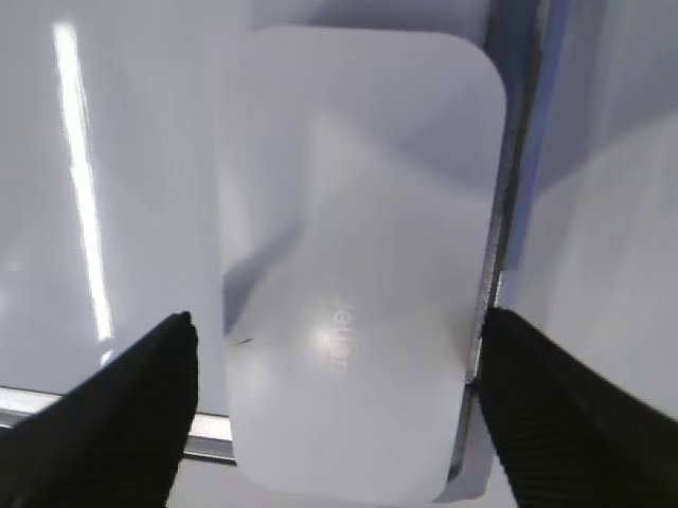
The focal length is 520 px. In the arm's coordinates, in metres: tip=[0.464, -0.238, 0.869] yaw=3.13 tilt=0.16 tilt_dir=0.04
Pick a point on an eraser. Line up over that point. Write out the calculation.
Eraser: pixel (360, 265)
Where the gripper would land: (339, 331)
Offset right in the picture ≈ 0.005 m
Offset up in the picture ≈ 0.018 m
Picture right, in the arm's axes = (cos(yaw), sin(yaw)) = (cos(3.13), sin(3.13)) = (-1.000, 0.012)
Picture up, in the arm's axes = (-sin(yaw), cos(yaw)) = (-0.012, -1.000)
Move = offset right × picture right + offset up × picture up = 0.005 × (-1.000, 0.012) + 0.018 × (-0.012, -1.000) = (-0.005, -0.018) m
Target = tip + move = (0.464, -0.238) + (-0.005, -0.018) = (0.459, -0.256) m
Length of the move = √((-0.005)² + (-0.018)²) = 0.019 m
Lined up before moving (within 0.02 m)? 0.019 < 0.02, so yes
